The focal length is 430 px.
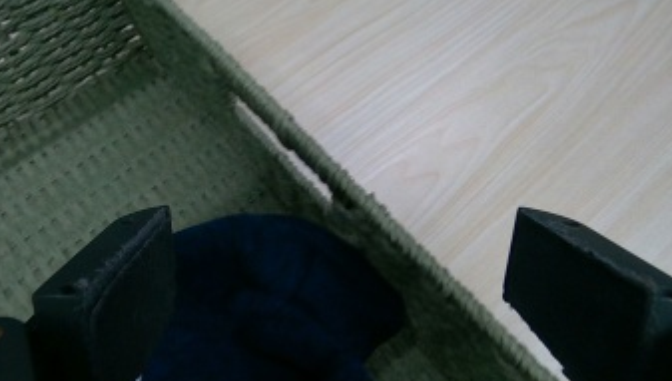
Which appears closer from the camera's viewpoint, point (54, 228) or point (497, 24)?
point (54, 228)

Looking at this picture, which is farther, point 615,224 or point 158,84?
point 158,84

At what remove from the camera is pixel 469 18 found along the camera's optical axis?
369 mm

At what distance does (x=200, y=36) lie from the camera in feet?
0.647

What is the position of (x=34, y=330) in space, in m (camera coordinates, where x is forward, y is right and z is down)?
(0.060, -0.045, 0.021)

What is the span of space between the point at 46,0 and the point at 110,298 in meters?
0.284

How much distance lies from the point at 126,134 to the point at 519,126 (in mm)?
285

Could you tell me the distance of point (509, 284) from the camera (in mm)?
100

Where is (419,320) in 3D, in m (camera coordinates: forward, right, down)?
(0.206, 0.039, 0.061)

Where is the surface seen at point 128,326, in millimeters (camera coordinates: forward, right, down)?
(71, -36, 23)

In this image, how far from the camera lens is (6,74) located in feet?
0.911

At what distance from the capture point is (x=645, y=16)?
1.226 ft

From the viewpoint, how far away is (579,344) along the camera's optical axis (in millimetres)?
80

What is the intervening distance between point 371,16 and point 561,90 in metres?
0.158

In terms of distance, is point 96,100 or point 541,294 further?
point 96,100

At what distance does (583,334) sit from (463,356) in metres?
0.114

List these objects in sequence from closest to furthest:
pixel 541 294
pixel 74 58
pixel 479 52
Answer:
pixel 541 294
pixel 74 58
pixel 479 52

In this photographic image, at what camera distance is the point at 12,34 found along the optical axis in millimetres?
264

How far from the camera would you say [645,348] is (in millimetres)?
68

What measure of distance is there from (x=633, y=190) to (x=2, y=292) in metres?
0.415

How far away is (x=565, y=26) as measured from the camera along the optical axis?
0.367 meters

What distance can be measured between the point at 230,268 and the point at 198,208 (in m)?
0.108

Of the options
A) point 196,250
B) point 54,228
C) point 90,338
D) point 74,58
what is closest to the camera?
point 90,338
